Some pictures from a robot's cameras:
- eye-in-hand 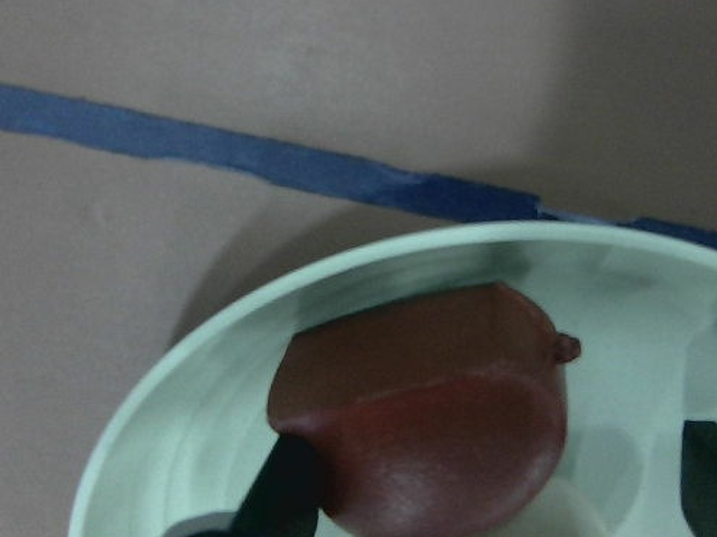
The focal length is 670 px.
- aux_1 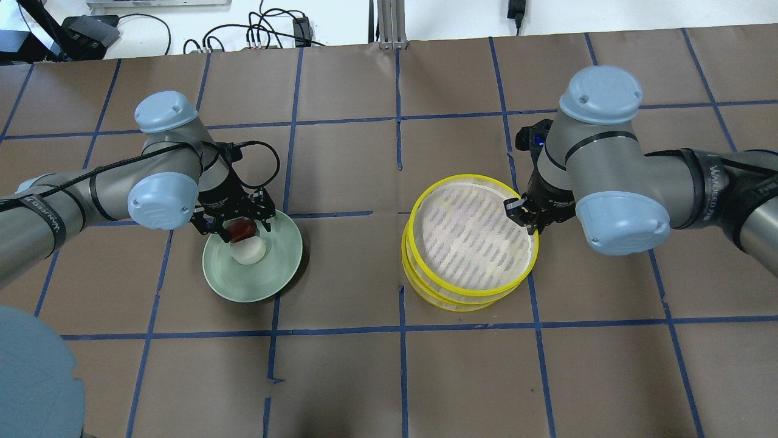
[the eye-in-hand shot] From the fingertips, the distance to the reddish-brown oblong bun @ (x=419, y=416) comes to 0.048 m.
